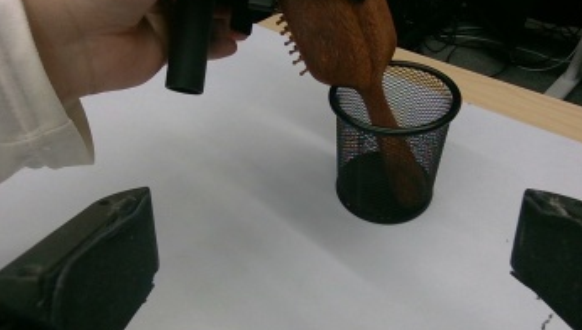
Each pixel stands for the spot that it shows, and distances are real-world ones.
- What is the Euclidean distance between pixel (x=271, y=111) and pixel (x=46, y=199)?
- 9.5 inches
- Depth estimate for pixel (x=46, y=199), please.
- 13.9 inches
- Find the distance between pixel (x=74, y=184) and the camera.
- 14.4 inches
- Work out how far pixel (x=100, y=15) is from the camera's viewpoint.
- 8.1 inches
